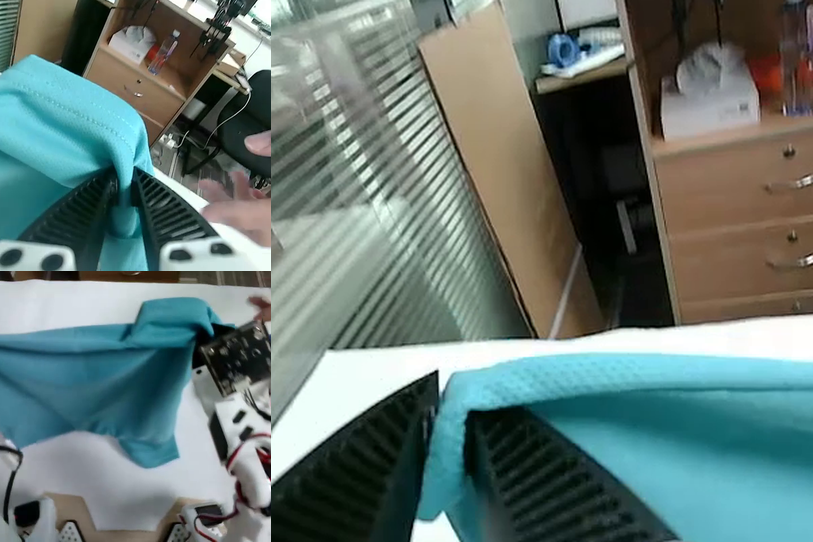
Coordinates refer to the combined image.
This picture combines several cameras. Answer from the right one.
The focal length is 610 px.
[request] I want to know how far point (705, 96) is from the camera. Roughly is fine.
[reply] Roughly 142 cm from the viewpoint.
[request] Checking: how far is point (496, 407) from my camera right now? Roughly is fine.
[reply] The depth is 12 cm.
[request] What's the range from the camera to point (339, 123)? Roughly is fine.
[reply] About 97 cm from the camera.
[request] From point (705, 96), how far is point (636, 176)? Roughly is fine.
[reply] About 85 cm apart.
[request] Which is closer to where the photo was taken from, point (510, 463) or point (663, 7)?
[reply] The nearer one is point (510, 463).
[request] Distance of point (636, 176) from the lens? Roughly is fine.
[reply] Looks like 227 cm.
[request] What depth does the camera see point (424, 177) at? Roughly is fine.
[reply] Somewhere near 119 cm.
